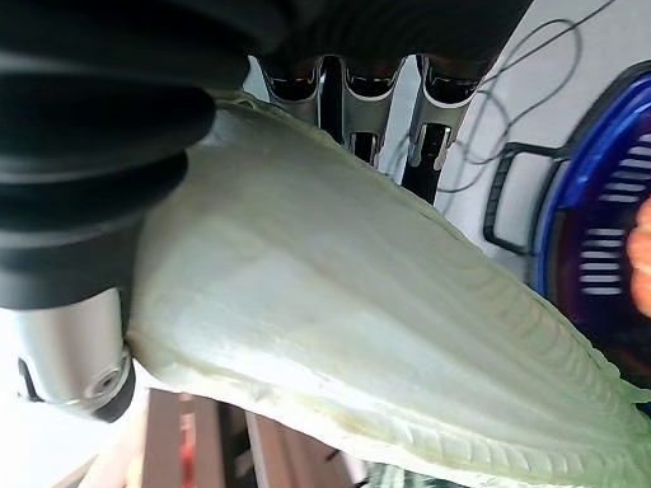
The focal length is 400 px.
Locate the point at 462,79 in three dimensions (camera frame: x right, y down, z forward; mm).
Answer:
(35, -42, 108)

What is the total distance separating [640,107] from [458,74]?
485mm

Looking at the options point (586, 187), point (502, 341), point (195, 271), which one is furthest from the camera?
point (586, 187)

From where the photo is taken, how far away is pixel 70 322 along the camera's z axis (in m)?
0.07

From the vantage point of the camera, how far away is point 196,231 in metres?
0.09

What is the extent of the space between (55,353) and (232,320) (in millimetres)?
33

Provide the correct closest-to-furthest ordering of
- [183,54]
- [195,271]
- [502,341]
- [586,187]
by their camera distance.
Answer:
[183,54] → [195,271] → [502,341] → [586,187]

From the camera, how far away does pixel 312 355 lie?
0.10m

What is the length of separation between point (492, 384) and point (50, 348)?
0.11 metres

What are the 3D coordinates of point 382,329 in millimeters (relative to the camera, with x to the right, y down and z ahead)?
(14, 22, 100)

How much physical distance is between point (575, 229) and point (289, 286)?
54.1 cm

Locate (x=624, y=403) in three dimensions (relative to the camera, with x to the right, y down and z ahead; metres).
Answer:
(0.121, 0.064, 0.155)

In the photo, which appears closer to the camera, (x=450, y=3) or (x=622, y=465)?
(x=450, y=3)

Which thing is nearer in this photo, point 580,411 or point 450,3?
point 450,3

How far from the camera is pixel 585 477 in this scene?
0.447 feet

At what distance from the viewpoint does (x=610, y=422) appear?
146mm

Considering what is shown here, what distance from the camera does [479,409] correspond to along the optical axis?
4.33 inches

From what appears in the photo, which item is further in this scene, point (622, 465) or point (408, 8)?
point (622, 465)

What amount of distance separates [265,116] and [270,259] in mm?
32

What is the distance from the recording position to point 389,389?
0.337 feet

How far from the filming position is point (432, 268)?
0.355 ft

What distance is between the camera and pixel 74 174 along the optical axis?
5.4 cm

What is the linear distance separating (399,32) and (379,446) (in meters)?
0.10
